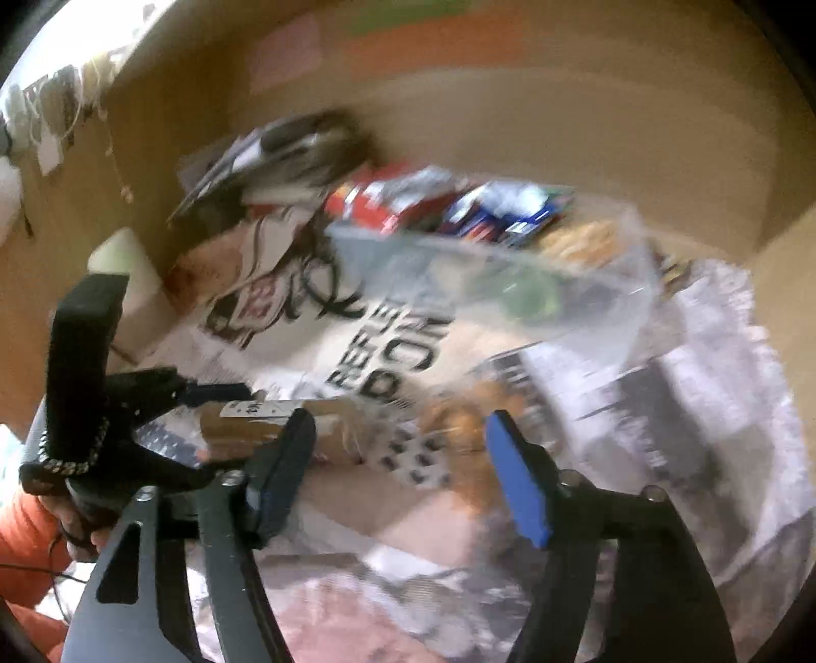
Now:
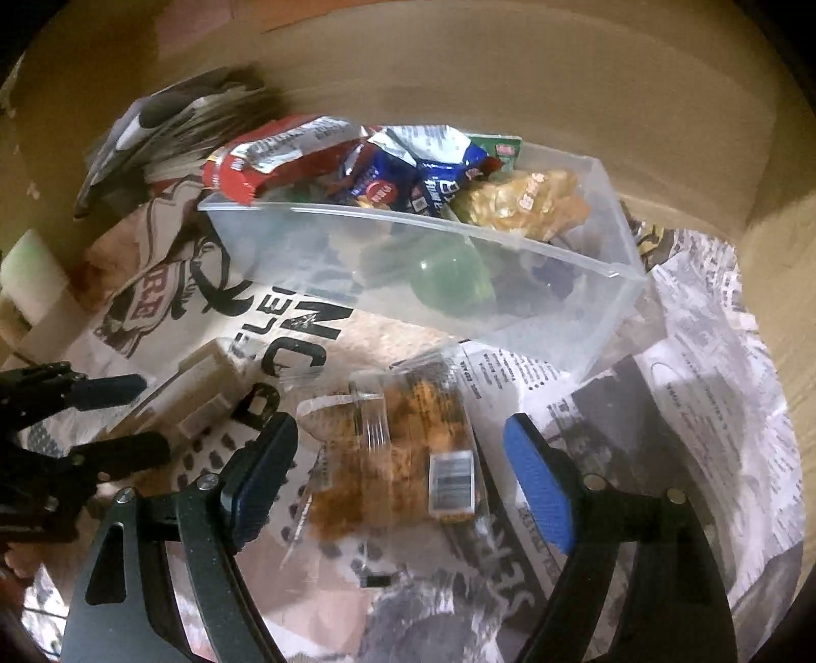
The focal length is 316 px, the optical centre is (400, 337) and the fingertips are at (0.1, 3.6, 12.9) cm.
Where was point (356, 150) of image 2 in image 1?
[461, 199]
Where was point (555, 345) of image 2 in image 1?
[601, 346]
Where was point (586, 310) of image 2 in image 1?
[621, 318]
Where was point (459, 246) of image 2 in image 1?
[534, 275]
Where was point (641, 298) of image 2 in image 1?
[668, 315]
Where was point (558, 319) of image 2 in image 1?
[602, 327]
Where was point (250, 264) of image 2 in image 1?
[359, 281]
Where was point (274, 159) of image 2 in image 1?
[401, 202]
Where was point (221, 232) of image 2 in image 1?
[344, 255]
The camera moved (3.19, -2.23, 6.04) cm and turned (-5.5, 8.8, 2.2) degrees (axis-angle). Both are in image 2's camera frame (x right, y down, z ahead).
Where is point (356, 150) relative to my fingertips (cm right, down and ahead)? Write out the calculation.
Same point in image 1: (461, 199)
Lens distortion: too large to triangulate
Depth ≈ 15.4 cm
Right of the camera ≈ -2.4 cm
Down from the camera ≈ -10.5 cm
From the fingertips = (right, down, depth) − fingertips = (-2.4, -10.5, 15.4) − (0.1, 3.6, 12.9) = (-2.5, -14.1, 2.5) cm
Is that point where the fingertips would close? no
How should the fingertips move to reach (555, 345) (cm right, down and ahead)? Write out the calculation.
Same point in image 1: (601, 346)
Lens distortion: large, but it mostly cancels out here
Corrected for the turn = (601, 346) rotated by (5.5, -8.8, -2.2) degrees = (539, 310)
Disparity in y = 310 − 345 = -35 px
Pixels from centre = 310 − 337 = -27 px
Depth = (focal length × move down − pixels from centre × move ahead) ÷ disparity = (316 × (-2.23) − (-27) × 6.04) ÷ (-35) = (-704.68 − (-163.08)) ÷ (-35) = -541.6 ÷ (-35) = 15.5 cm
Right of the camera ≈ 8.4 cm
Down from the camera ≈ 0.4 cm
From the fingertips = (right, down, depth) − fingertips = (8.4, 0.4, 15.5) − (0.1, 3.6, 12.9) = (8.3, -3.2, 2.6) cm
Is that point where the fingertips would close? no
